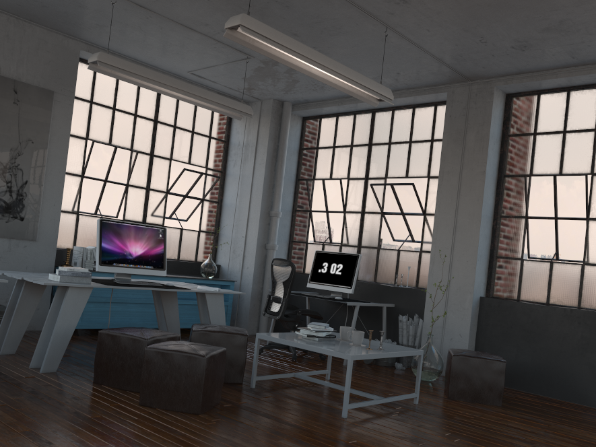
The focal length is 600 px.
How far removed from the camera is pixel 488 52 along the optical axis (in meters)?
5.83

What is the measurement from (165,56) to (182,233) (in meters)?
2.42

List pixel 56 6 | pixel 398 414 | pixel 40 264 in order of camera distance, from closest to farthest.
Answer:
pixel 398 414
pixel 56 6
pixel 40 264

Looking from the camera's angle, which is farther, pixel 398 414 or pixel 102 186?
pixel 102 186

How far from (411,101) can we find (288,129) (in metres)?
1.82

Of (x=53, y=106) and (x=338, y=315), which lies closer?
(x=53, y=106)

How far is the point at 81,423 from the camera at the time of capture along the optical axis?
11.0 feet

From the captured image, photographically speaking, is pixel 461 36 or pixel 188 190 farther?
pixel 188 190

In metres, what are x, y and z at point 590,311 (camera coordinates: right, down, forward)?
(2.80, 0.84, 5.69)

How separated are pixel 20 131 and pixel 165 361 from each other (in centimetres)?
369

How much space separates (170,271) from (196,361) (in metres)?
4.28

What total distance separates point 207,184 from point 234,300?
1.66m

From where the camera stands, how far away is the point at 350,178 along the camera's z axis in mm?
8049

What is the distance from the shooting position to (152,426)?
11.3ft

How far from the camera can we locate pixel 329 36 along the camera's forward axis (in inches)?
231

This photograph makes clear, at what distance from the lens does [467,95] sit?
6694mm

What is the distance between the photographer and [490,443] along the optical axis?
3890 millimetres

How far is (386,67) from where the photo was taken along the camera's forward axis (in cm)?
655

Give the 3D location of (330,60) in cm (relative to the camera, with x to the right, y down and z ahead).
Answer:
(26, -128, 478)

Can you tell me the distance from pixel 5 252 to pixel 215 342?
285 cm

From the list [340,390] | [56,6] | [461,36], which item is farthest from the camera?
[56,6]

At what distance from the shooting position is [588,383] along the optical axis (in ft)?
18.4

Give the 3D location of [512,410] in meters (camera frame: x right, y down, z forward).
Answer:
(1.82, 1.59, 5.00)
